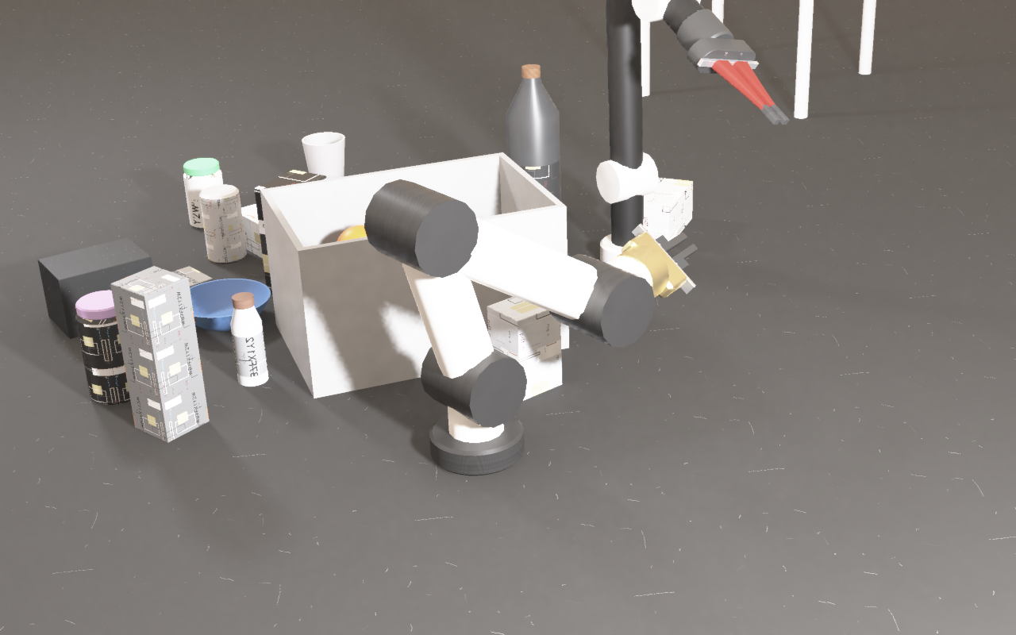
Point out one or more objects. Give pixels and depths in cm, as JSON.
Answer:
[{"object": "box", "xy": [668, 208], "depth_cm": 236.2}]

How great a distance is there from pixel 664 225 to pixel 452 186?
40.8cm

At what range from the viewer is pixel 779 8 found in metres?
3.918

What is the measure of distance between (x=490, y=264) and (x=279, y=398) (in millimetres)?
468

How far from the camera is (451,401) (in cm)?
173.0

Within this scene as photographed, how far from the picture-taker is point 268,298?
7.099ft

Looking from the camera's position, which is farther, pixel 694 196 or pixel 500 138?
pixel 500 138

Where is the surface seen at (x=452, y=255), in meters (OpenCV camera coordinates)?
(-0.063, -0.071, 1.605)

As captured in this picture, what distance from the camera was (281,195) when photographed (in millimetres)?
2084

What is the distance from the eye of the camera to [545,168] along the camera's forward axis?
2.327 metres

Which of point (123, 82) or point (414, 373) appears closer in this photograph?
point (414, 373)

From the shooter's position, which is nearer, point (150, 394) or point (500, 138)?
point (150, 394)

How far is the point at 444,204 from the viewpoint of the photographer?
1.574 meters

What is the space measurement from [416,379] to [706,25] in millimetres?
639

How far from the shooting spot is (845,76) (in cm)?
328.3

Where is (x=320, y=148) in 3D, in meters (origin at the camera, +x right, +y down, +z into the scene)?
(-0.346, -0.311, 2.610)

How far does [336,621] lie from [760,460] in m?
0.578

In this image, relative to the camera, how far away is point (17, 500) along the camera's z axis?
1.740 m
